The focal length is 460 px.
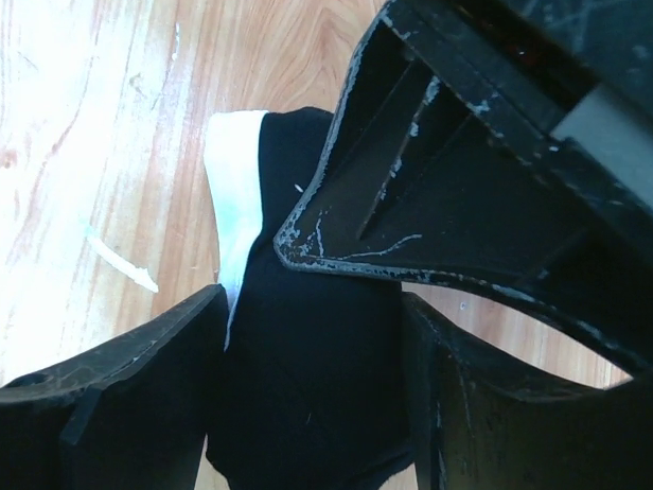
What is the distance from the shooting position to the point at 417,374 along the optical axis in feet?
0.368

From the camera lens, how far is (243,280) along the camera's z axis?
5.85 inches

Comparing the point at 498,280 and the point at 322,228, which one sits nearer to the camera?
the point at 498,280

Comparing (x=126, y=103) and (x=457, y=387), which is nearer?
(x=457, y=387)

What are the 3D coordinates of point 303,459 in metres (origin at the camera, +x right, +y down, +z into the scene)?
(-0.006, 0.058, 0.122)

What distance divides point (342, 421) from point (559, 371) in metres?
0.144

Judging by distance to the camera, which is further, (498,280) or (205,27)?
(205,27)

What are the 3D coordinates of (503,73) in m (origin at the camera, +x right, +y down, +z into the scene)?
(0.029, -0.028, 0.074)

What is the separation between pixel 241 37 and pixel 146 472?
0.469 ft

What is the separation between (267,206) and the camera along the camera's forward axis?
0.145 metres

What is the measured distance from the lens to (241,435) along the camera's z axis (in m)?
0.129

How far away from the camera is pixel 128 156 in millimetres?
155

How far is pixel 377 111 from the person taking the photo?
11.4cm

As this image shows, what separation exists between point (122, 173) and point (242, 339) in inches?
2.78

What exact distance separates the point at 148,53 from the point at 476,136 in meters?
0.119

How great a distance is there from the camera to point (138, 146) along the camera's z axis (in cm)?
15.6

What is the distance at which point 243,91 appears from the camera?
166 mm

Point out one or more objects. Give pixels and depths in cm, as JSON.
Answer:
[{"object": "white scrap", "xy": [123, 262], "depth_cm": 15.5}, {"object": "black underwear", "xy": [316, 353], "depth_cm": 13.2}, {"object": "white waistband", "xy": [237, 205], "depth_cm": 15.2}]
